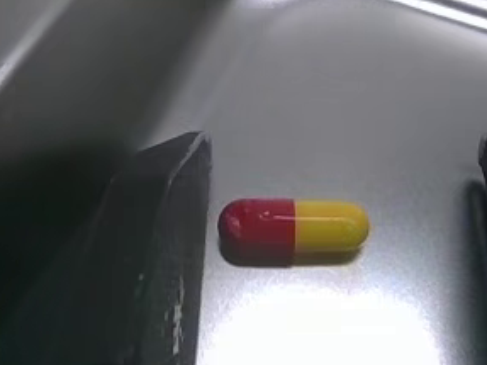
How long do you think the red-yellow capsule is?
about 20 mm
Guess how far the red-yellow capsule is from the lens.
about 91 mm
